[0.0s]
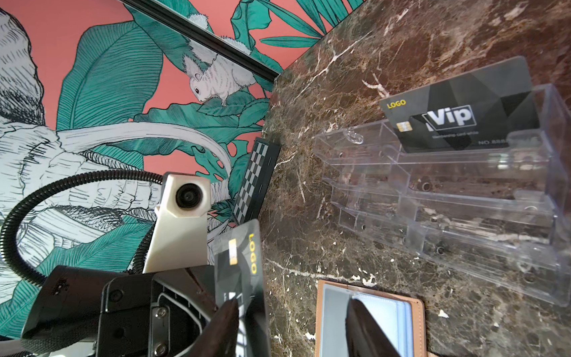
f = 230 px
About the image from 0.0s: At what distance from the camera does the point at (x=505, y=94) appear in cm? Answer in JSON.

{"value_cm": 12.3}

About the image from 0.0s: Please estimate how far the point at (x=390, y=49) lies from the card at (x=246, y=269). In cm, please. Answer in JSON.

{"value_cm": 38.1}

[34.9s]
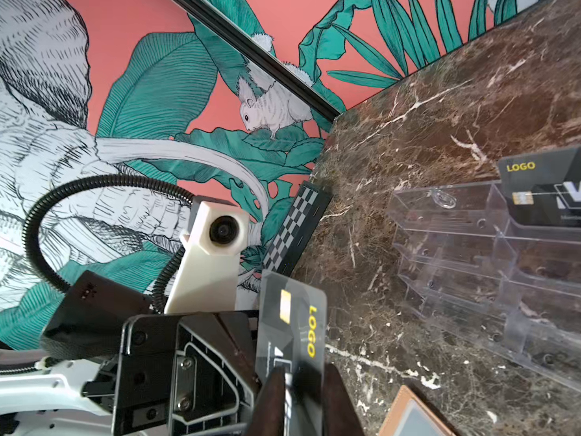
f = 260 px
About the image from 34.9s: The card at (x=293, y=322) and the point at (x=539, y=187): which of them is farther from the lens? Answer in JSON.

{"value": "point at (x=539, y=187)"}

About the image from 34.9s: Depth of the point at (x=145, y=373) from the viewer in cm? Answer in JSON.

{"value_cm": 16.5}

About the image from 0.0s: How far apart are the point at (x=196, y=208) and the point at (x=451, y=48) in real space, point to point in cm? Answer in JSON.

{"value_cm": 32.4}

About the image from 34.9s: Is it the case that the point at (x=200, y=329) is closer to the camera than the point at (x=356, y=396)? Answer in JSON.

{"value": true}

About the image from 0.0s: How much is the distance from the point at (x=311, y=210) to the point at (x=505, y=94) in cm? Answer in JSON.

{"value_cm": 32.1}

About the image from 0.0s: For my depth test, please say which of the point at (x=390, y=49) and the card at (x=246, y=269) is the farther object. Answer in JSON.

{"value": "point at (x=390, y=49)"}

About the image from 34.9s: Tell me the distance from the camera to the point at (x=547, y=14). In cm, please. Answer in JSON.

{"value_cm": 31.8}

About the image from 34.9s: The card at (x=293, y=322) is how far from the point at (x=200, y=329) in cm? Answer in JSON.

{"value_cm": 8.7}

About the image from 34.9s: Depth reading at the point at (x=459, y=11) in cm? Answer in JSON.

{"value_cm": 42.8}

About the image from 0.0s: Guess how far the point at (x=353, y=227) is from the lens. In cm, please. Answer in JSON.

{"value_cm": 32.1}

